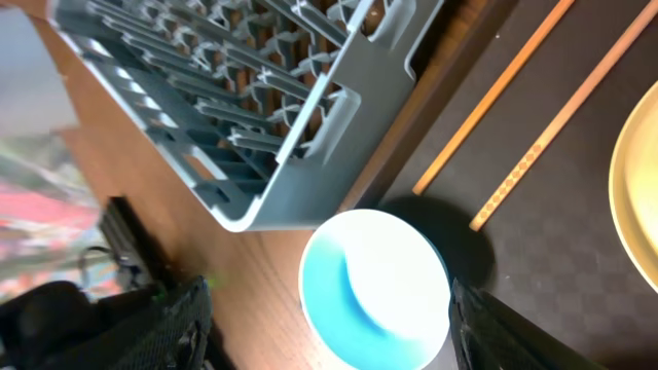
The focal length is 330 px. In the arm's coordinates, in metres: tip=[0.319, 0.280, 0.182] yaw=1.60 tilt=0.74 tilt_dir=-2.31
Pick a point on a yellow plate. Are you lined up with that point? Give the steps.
Yellow plate: pixel (633, 165)
Going straight down, the gripper lands at: (461, 243)
Gap right in the picture: about 0.099 m
Gap up in the picture: about 0.052 m
Picture right, in the arm's axes = (cos(yaw), sin(yaw)) = (cos(1.60), sin(1.60)) = (-0.029, 1.000)
Picture up, in the arm's axes = (-sin(yaw), cos(yaw)) = (-1.000, -0.029)
Move = gap right * picture right + gap up * picture up = 0.099 * (-0.029, 1.000) + 0.052 * (-1.000, -0.029) = (-0.055, 0.097) m
Target = tip + move = (0.319, 0.280) + (-0.055, 0.097) = (0.264, 0.377) m
Distance to move = sqrt((-0.055)^2 + 0.097^2) = 0.112 m
Lined up (within 0.02 m)? 0.112 >= 0.02, so no
